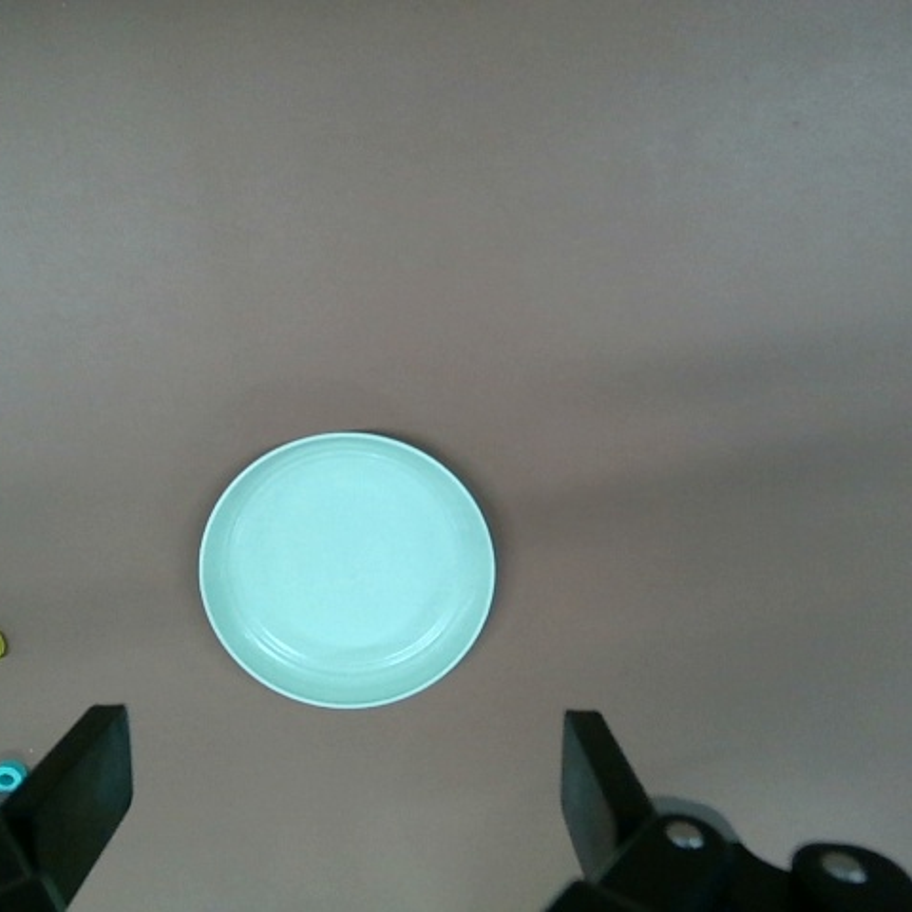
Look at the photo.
**Question:** right shift needed to reach the blue plate near 348,551?
**Answer:** no

**Question:** Estimate the distance between the camera and the blue plate near 348,551. (in cm) Roughly is fine.
**Answer:** 51 cm

